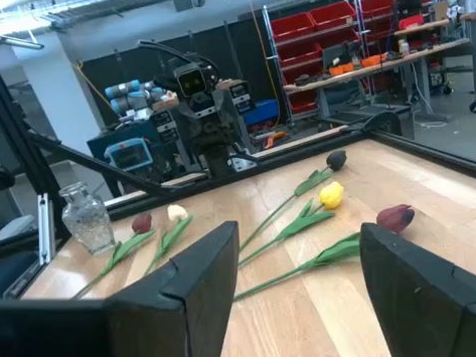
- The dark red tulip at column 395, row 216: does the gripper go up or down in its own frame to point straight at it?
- down
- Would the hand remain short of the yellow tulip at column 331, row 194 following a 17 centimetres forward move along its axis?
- yes
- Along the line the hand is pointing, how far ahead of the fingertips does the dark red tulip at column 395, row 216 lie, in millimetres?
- around 255 millimetres
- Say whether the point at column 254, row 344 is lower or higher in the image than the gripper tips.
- lower
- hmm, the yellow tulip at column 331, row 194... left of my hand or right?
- right
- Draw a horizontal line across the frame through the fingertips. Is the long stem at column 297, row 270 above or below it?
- below
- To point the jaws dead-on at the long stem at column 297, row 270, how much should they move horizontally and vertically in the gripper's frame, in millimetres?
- right by 20 millimetres; down by 186 millimetres
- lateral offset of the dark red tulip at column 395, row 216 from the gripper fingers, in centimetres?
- right by 13.9 centimetres
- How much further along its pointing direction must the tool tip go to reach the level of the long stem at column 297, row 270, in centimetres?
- around 23.2 centimetres
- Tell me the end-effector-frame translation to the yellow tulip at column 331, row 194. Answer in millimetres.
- right by 82 millimetres; down by 146 millimetres; forward by 368 millimetres
